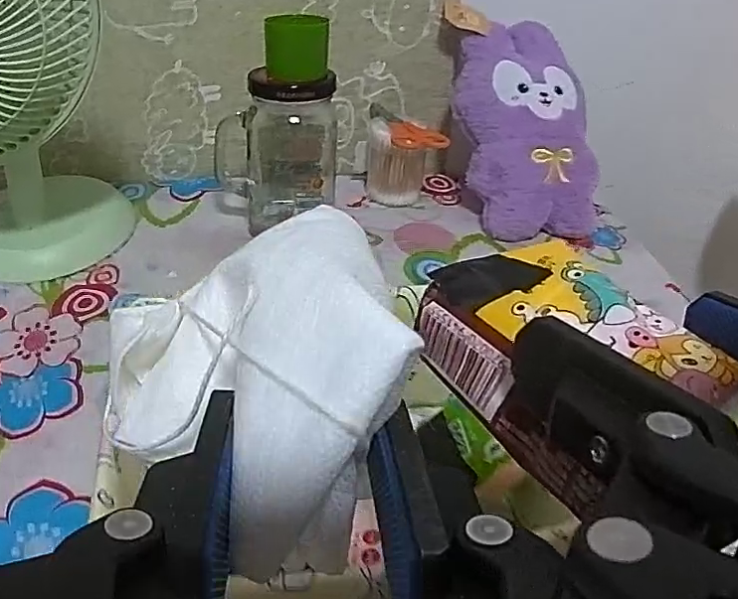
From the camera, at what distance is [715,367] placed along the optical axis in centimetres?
11.9

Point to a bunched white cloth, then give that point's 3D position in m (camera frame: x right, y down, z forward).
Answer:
[286,345], at (-0.014, 0.008, 0.107)

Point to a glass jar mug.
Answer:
[291,161]

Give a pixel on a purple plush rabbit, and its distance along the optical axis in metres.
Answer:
(535, 131), 0.530 metres

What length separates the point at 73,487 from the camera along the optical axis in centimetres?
29.9

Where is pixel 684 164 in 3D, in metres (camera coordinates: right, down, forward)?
(0.431, -0.172, 0.735)

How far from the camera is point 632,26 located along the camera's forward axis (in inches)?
24.05

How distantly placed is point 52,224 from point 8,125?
0.470ft

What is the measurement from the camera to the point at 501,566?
73 millimetres

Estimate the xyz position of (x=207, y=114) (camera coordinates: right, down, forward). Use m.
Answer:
(-0.162, -0.187, 0.586)

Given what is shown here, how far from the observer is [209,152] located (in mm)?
609

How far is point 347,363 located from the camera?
3.92 inches

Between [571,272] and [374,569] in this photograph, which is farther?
[374,569]

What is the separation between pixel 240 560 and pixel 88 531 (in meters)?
0.036

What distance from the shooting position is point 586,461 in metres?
0.097

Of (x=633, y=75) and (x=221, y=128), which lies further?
(x=633, y=75)

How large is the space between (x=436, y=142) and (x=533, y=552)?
490 millimetres

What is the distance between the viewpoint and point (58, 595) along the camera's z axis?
0.201 feet

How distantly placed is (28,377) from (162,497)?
1.113ft

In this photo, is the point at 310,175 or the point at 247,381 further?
the point at 310,175
